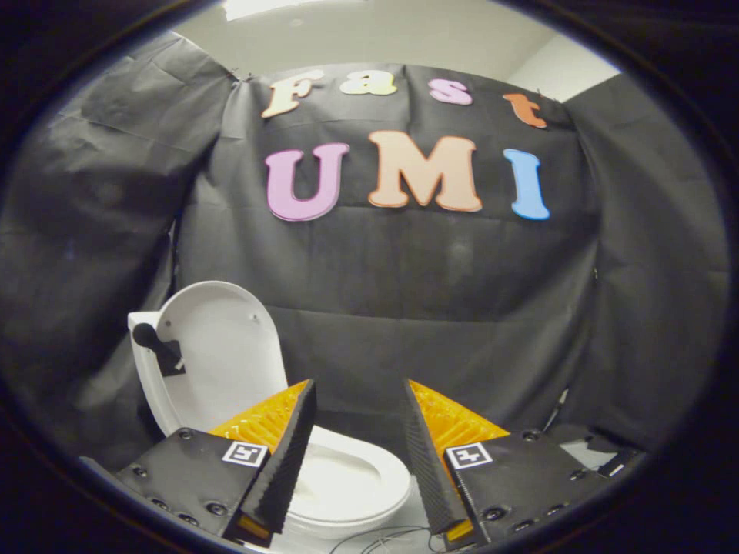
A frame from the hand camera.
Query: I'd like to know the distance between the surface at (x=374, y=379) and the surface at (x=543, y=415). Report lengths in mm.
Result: 650 mm.
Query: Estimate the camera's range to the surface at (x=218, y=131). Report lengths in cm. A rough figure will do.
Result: 75 cm.
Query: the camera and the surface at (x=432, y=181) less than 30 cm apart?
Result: No.
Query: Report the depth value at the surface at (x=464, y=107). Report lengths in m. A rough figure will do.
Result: 0.69 m.
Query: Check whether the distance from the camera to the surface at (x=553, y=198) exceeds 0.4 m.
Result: Yes.
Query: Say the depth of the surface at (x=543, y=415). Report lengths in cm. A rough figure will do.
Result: 60 cm.
